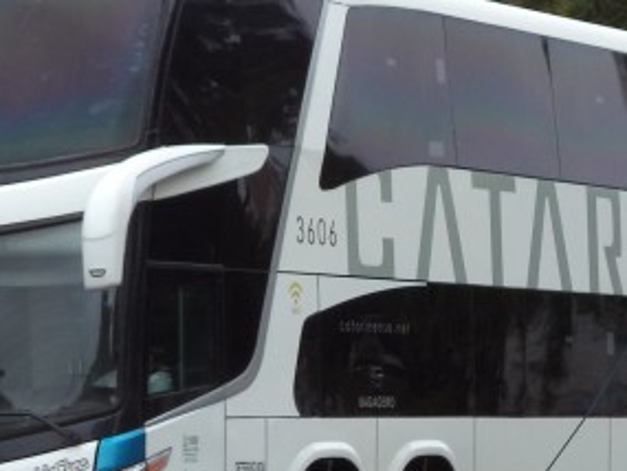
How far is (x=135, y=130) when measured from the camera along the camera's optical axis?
16.0m

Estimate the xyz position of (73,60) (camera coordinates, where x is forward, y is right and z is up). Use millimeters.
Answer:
(16260, -1326, 967)

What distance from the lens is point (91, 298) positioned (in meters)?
15.8

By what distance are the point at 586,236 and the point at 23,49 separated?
5.32 meters

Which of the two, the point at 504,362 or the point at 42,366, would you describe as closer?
the point at 42,366

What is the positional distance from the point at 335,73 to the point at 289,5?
0.55 m

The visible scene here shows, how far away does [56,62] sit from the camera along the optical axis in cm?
1627

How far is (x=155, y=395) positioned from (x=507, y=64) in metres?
4.51

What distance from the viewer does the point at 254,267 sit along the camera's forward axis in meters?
16.8

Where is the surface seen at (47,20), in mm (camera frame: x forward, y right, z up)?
(16475, -1491, 1202)

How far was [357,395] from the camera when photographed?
17810 mm

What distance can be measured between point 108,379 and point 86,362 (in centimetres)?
15

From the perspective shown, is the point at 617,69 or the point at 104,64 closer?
the point at 104,64

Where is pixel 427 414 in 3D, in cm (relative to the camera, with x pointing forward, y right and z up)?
(1855, 72, -113)

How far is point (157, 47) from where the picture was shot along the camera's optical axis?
53.0ft

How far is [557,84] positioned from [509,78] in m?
0.73

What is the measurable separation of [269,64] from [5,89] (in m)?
1.63

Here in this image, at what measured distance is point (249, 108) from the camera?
16.8 metres

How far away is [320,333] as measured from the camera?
1743cm

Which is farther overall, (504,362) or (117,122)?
(504,362)

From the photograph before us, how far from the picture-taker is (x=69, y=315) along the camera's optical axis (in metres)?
15.8
